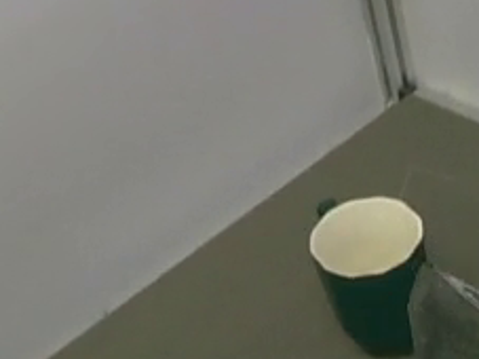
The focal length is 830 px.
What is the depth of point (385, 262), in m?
0.645
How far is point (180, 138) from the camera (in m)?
0.847
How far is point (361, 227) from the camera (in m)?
0.649
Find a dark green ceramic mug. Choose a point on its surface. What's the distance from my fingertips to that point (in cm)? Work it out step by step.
Where the fingertips would meet: pixel (164, 288), depth ≈ 14.9 cm
Dark green ceramic mug: pixel (366, 243), depth ≈ 64.8 cm
Forward = object depth − fingertip depth = 64.8 − 14.9 = 49.9 cm
Right of the fingertips ≈ 14.5 cm
Down from the fingertips ≈ 3.3 cm
Straight-line distance = √(forward² + right² + down²) = √(49.9² + 14.5² + 3.3²) = 52.1 cm
